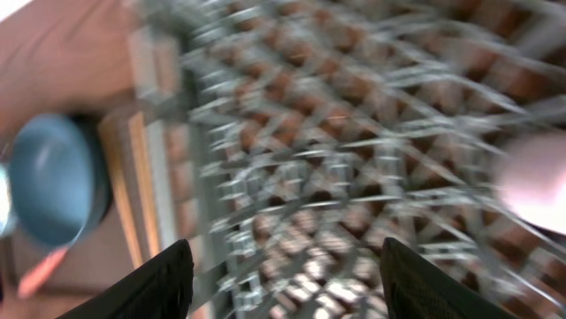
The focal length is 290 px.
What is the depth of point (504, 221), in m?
0.24
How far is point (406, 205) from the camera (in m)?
0.27
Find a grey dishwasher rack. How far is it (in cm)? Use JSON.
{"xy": [355, 159], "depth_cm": 29.1}
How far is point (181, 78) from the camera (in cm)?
32.9
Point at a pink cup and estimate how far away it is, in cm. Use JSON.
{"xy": [535, 181], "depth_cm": 23.0}
